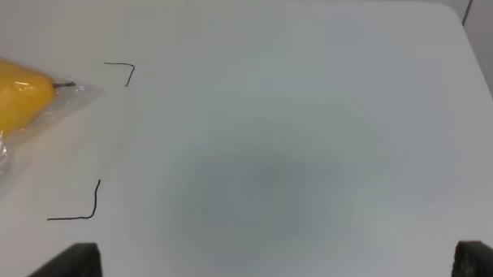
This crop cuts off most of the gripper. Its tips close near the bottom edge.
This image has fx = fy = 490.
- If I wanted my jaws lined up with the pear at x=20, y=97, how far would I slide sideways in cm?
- left 22.1 centimeters
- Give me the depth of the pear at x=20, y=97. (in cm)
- 47.6 centimeters
